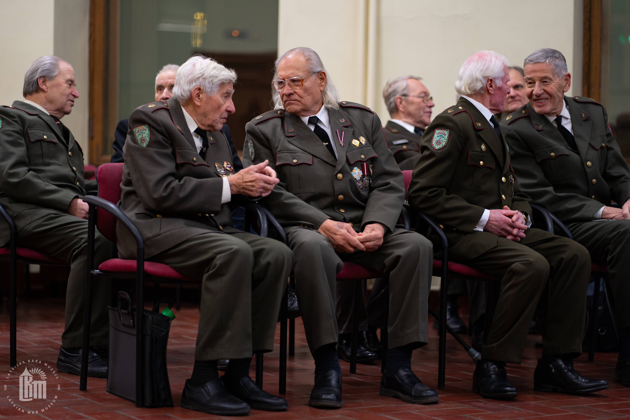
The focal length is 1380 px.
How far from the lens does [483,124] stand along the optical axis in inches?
251

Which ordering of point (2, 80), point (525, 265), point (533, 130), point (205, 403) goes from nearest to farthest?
point (205, 403)
point (525, 265)
point (533, 130)
point (2, 80)

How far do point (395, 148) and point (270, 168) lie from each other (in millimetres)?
3504

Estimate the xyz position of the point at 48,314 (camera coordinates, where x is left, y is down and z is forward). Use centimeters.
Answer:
(187, 73, 970)

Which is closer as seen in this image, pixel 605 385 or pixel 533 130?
pixel 605 385

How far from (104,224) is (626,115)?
578cm

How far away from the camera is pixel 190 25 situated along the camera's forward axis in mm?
11937

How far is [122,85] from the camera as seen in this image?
11969 millimetres

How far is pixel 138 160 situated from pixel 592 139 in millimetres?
2898

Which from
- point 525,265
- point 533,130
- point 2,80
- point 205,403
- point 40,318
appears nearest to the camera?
point 205,403

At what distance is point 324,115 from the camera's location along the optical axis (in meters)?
6.29

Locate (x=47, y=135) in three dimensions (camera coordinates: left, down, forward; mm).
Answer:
(1343, -372, 6918)

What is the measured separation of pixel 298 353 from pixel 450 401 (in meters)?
2.12

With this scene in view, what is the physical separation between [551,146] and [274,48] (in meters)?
5.04

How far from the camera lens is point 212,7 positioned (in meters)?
11.9

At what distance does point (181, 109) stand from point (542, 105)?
234 centimetres

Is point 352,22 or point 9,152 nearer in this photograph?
point 9,152

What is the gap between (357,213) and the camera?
6.01 meters

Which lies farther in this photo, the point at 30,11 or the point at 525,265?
the point at 30,11

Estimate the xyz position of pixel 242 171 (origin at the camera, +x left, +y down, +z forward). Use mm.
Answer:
(284, -150, 5402)

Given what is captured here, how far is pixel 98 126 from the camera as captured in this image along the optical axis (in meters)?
11.8

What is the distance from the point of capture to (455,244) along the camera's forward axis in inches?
241

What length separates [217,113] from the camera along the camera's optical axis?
562 centimetres
